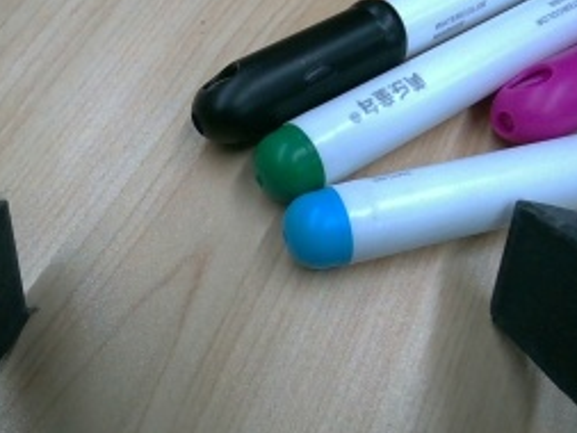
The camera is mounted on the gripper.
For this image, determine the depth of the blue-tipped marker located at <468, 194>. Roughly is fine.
10 centimeters
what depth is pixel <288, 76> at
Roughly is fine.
10 centimeters
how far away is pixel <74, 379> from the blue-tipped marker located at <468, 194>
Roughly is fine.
8 centimeters
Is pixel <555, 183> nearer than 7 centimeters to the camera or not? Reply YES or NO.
NO
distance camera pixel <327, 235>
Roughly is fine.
9 centimeters
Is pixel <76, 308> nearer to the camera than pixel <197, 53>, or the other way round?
pixel <76, 308>
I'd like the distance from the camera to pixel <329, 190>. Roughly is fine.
9 centimeters
